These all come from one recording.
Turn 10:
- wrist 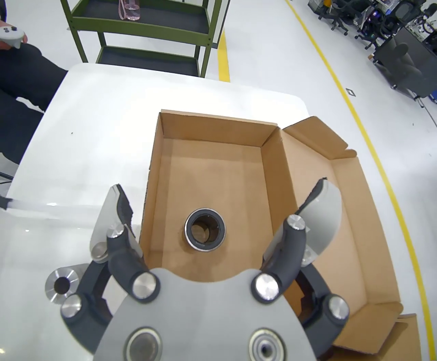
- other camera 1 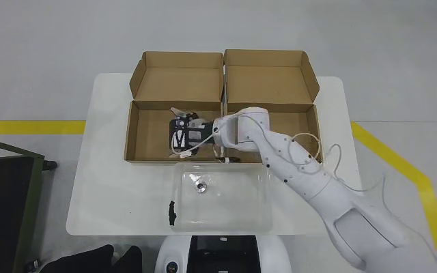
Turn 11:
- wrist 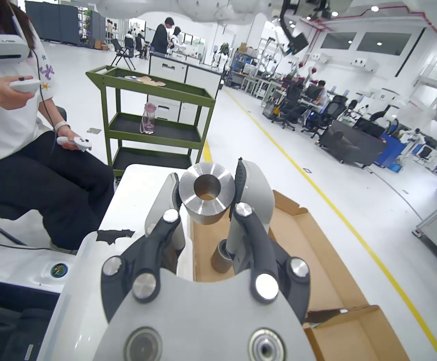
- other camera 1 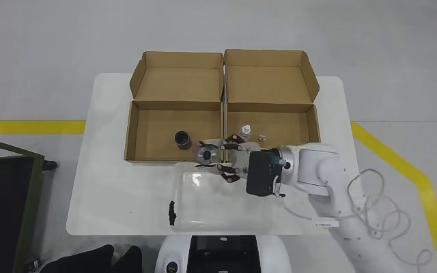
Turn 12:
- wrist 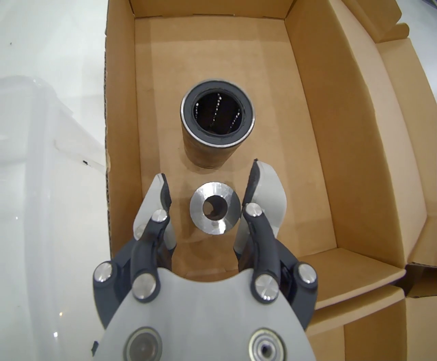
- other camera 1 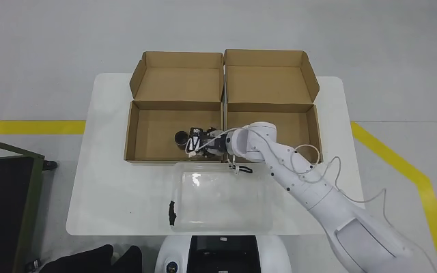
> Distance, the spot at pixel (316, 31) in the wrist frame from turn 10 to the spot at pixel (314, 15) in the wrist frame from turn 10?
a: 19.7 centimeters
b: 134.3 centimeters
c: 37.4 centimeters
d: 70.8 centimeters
d
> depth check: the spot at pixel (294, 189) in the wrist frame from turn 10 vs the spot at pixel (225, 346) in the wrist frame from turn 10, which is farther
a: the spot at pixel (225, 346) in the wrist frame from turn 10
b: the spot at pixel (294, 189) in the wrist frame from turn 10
b
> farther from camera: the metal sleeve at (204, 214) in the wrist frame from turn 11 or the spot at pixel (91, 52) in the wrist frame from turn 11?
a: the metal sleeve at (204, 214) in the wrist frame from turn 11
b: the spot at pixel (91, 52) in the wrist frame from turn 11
b
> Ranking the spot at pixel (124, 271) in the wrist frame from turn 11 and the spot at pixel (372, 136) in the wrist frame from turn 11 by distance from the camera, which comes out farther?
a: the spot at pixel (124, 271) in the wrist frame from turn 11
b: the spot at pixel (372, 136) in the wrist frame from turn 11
b
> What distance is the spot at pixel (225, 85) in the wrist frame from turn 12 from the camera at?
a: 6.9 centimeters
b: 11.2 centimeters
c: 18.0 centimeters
b
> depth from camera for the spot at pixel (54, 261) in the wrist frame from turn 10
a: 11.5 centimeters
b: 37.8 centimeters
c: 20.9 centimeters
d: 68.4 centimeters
c
